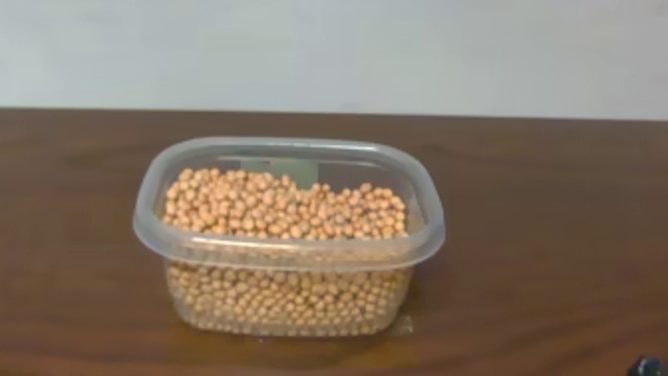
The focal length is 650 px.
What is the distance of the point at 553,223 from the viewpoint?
0.48 metres

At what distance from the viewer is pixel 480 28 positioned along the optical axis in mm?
614

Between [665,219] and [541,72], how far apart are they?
0.20 metres

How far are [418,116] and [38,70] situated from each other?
1.181ft

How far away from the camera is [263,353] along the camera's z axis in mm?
341

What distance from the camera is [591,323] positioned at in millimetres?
384

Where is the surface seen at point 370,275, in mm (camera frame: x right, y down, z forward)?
(18, 44, 321)

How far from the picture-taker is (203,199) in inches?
14.20

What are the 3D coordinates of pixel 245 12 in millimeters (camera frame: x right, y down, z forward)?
(-80, -157, 580)

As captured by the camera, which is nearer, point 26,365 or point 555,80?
point 26,365

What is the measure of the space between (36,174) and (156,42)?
0.551 ft

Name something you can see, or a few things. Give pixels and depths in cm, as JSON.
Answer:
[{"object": "beans", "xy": [289, 205], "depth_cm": 38.1}]

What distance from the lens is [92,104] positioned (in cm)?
60.1

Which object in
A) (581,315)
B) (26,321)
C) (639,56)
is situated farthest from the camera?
(639,56)

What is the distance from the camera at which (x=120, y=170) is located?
50.3 cm

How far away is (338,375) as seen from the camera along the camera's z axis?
33.1 centimetres

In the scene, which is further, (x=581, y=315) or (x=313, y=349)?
(x=581, y=315)

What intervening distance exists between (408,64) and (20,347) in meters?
0.43
